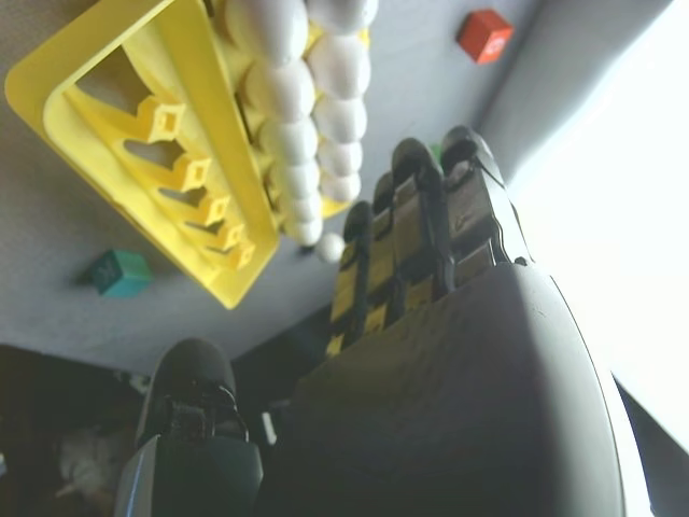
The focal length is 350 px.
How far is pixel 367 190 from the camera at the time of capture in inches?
19.19

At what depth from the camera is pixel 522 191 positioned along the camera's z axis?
64.1cm
